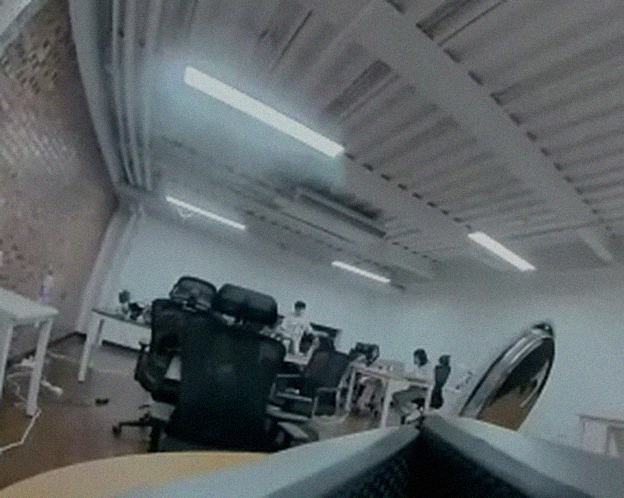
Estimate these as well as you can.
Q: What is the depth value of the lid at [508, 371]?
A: 0.16 m.
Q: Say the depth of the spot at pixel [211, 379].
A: 1.52 m.
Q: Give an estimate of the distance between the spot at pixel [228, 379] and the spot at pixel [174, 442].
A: 0.37 m.
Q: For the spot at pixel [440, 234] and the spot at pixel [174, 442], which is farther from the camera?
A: The spot at pixel [440, 234].
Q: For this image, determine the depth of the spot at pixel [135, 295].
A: 4.35 m.
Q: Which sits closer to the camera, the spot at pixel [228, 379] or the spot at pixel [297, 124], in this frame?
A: The spot at pixel [228, 379].
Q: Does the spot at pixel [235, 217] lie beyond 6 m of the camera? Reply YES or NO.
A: NO.
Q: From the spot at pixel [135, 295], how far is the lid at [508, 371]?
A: 4.88 m.
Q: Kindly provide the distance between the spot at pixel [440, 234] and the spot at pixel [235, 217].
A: 2.80 m.
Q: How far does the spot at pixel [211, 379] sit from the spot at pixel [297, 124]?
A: 1.56 m.
